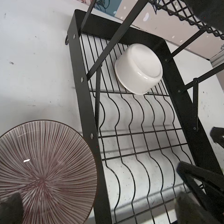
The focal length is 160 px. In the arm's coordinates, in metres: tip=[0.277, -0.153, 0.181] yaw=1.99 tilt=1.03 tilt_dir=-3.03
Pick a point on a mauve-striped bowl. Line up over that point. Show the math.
Mauve-striped bowl: at (35, 181)
Going straight down, the gripper lands at: (53, 201)
Offset right in the picture ≈ -0.022 m
Offset up in the picture ≈ 0.020 m
Picture right, in the arm's axes = (cos(yaw), sin(yaw)) = (cos(1.99), sin(1.99)) = (-0.407, 0.913)
Picture up, in the arm's axes = (-sin(yaw), cos(yaw)) = (-0.913, -0.407)
Move = offset right × picture right + offset up × picture up = -0.022 × (-0.407, 0.913) + 0.020 × (-0.913, -0.407) = (-0.009, -0.028) m
Target = tip + move = (0.277, -0.153) + (-0.009, -0.028) = (0.268, -0.181) m
Length of the move = √((-0.009)² + (-0.028)²) = 0.029 m
Lined up before moving (within 0.02 m)? 0.029 ≥ 0.02, so no
